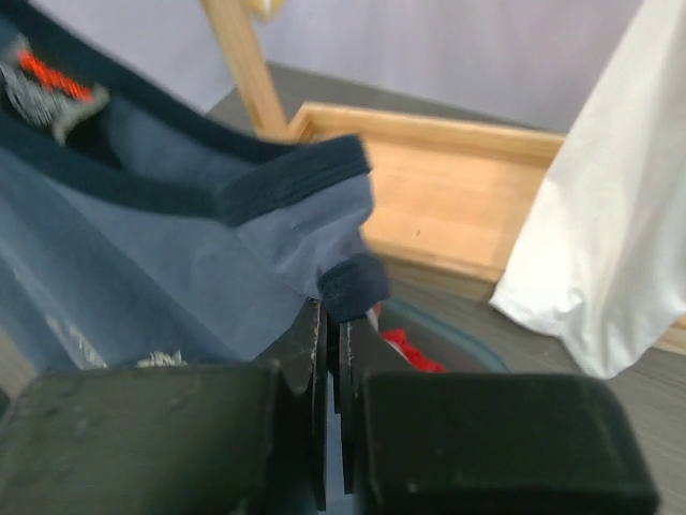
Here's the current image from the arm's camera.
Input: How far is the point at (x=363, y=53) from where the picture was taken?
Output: around 27.7 inches
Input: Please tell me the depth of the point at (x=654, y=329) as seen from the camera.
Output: around 13.2 inches
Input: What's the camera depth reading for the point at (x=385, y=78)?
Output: around 28.3 inches
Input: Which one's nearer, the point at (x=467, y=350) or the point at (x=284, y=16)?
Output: the point at (x=467, y=350)
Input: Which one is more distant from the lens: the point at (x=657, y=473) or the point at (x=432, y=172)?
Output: the point at (x=432, y=172)
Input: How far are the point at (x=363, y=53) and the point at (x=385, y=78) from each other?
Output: around 2.2 inches
